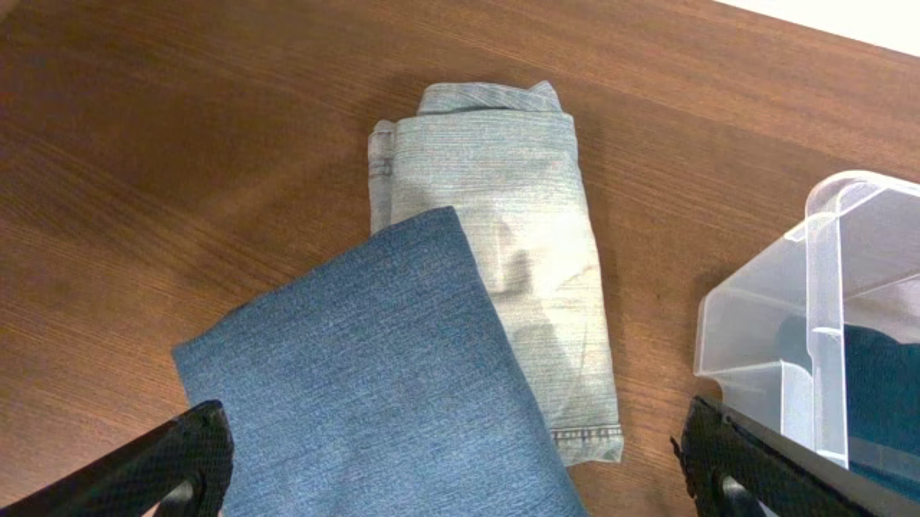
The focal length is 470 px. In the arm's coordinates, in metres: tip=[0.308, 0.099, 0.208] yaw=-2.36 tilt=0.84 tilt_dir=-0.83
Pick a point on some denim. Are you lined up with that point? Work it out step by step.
Denim: at (360, 371)
Going straight down, the gripper lands at: (444, 439)
Gap right in the picture ~ -0.043 m
Gap up in the picture ~ 0.031 m
Picture right, in the arm's axes = (cos(yaw), sin(yaw)) = (cos(-2.36), sin(-2.36)) = (-0.710, -0.704)
Picture up, in the arm's axes = (-sin(yaw), cos(yaw)) = (0.704, -0.710)
Move = gap right * picture right + gap up * picture up = -0.043 * (-0.710, -0.704) + 0.031 * (0.704, -0.710) = (0.052, 0.008) m
Target = tip + move = (0.308, 0.099) + (0.052, 0.008) = (0.360, 0.107) m
Length of the move = sqrt(0.052**2 + 0.008**2) = 0.053 m
Lined up (within 0.02 m)? 0.053 >= 0.02, so no
